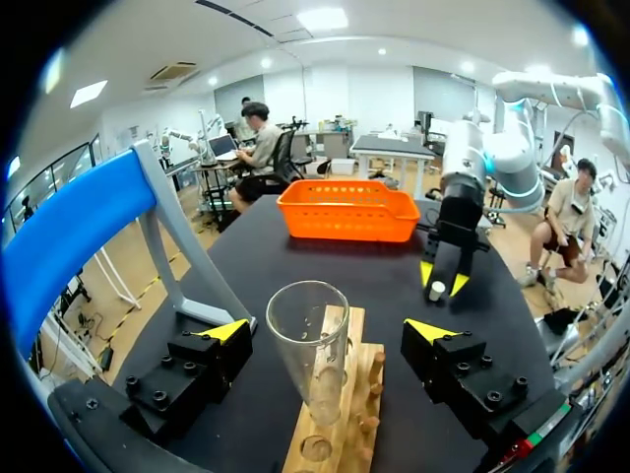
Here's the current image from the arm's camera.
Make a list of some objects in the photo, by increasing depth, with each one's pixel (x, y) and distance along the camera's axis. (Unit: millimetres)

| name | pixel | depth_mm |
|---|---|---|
| orange plastic basket | [354, 210] | 387 |
| black office chair | [284, 172] | 1605 |
| laptop | [223, 148] | 1853 |

